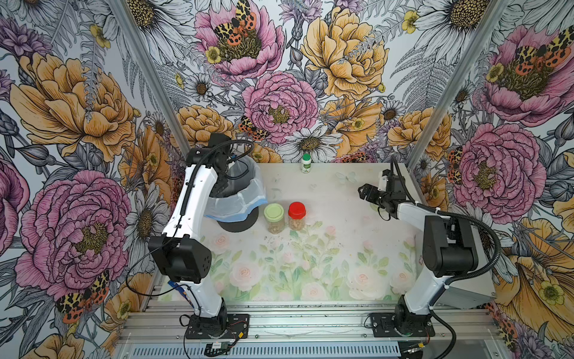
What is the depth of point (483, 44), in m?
0.79
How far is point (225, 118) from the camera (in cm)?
105.5
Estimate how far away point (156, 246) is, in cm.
44.8
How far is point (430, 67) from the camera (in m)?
0.89
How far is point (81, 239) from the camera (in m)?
0.60
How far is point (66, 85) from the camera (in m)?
0.56
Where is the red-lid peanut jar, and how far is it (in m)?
(297, 210), 0.928 m
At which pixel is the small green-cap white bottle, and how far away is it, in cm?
(306, 159), 113.3 cm
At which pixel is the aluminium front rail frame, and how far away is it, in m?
(275, 333), 0.745 m
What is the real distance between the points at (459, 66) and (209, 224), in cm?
119.1
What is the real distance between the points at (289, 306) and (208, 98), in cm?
89.7
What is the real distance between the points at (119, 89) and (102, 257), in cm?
53.0
